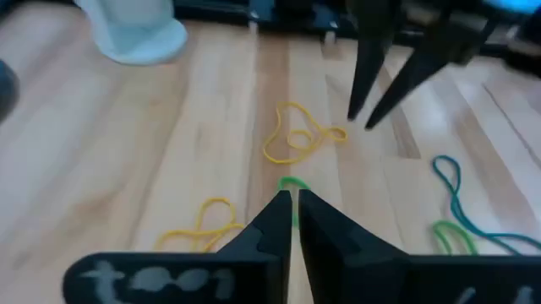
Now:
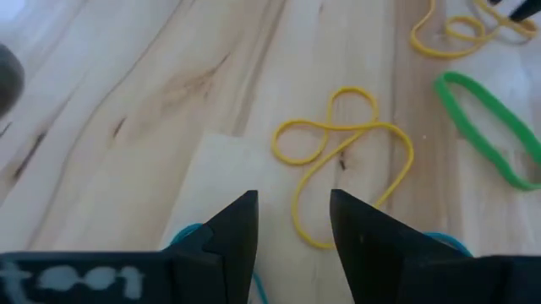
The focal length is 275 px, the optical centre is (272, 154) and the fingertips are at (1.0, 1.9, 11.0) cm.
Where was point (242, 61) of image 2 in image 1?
[135, 183]
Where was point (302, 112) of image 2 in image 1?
[178, 223]
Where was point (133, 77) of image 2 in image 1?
[40, 207]
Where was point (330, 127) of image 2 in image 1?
[198, 233]
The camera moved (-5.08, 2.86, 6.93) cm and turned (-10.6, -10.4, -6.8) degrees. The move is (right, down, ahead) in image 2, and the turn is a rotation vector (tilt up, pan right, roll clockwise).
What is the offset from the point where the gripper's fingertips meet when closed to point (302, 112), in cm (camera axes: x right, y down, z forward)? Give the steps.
Same point in image 1: (178, 223)
Lens distortion: small
Corrected for the turn = (178, 223) rotated by (10.6, 10.4, 6.8) degrees = (229, 161)
Parallax in x = 229 - 302 = -73 px
Pixels from centre = 229 - 272 = -43 px
Depth = (focal length * move right - pixels from centre * move ahead) / parallax = (275 * (-5.08) - (-43) * 6.93) / (-73) = (-1397 - (-297.99)) / (-73) = -1099.01 / (-73) = 15.1 cm
Right of the camera = (x - centre x) * depth / focal length = (302 - 272) * 15.1 / 275 = 1.6 cm
Down from the camera = (y - centre y) * depth / focal length = (112 - 154) * 15.1 / 275 = -2.3 cm
Offset = (right, down, depth) - fingertips = (1.6, -2.3, 15.1) - (1.0, 1.9, 11.0) = (0.6, -4.2, 4.1) cm
Between the fingers? no
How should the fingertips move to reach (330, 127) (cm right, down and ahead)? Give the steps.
Same point in image 1: (198, 233)
Lens distortion: small
Corrected for the turn = (198, 233) rotated by (10.6, 10.4, 6.8) degrees = (246, 173)
Parallax in x = 246 - 330 = -84 px
Pixels from centre = 246 - 272 = -26 px
Depth = (focal length * move right - pixels from centre * move ahead) / parallax = (275 * (-5.08) - (-26) * 6.93) / (-84) = (-1397 - (-180.18)) / (-84) = -1216.82 / (-84) = 14.5 cm
Right of the camera = (x - centre x) * depth / focal length = (330 - 272) * 14.5 / 275 = 3.1 cm
Down from the camera = (y - centre y) * depth / focal length = (127 - 154) * 14.5 / 275 = -1.4 cm
Offset = (right, down, depth) - fingertips = (3.1, -1.4, 14.5) - (1.0, 1.9, 11.0) = (2.1, -3.3, 3.5) cm
Between the fingers? no
